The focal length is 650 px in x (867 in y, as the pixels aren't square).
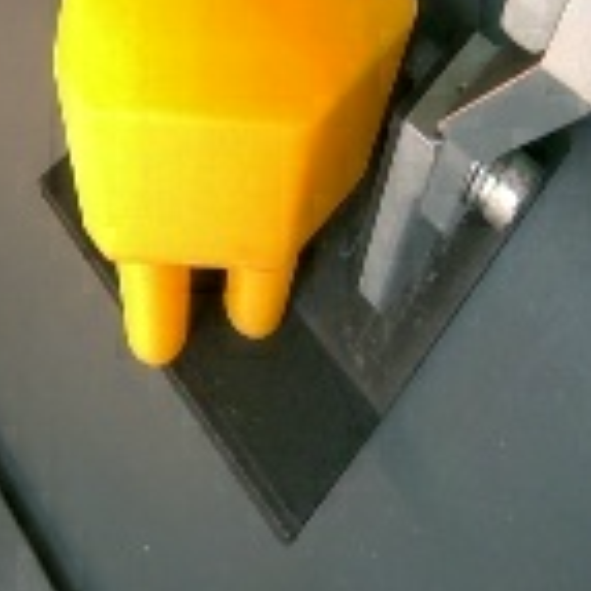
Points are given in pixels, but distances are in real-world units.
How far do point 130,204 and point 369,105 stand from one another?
48 millimetres

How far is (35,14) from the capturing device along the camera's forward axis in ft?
0.810

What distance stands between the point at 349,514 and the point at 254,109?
0.449 feet

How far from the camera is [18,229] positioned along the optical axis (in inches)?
10.48

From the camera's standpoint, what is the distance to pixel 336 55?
0.113 meters

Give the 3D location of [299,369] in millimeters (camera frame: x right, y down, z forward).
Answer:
(1, 17, 202)

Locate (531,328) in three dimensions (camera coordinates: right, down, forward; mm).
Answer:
(64, 6, 188)

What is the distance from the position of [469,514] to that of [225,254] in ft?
0.354

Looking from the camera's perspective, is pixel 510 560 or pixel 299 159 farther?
pixel 510 560

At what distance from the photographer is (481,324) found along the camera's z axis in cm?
19.3

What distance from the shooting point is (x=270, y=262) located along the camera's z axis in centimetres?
13.8

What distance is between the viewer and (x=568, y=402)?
0.186 m

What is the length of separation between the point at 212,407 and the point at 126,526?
3.65 inches

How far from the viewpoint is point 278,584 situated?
9.18 inches

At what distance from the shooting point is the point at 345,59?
0.372ft

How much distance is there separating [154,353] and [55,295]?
0.095 metres

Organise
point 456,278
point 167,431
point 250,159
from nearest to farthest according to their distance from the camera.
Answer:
point 250,159, point 456,278, point 167,431

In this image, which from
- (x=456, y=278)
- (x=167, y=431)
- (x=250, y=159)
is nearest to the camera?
(x=250, y=159)

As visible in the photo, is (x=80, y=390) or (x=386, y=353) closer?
(x=386, y=353)

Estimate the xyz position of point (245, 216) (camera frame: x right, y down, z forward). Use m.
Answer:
(-0.010, -0.012, 0.126)

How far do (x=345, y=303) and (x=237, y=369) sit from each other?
3.6 centimetres

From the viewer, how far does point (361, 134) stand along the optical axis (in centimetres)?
13.0

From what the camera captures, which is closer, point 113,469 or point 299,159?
point 299,159
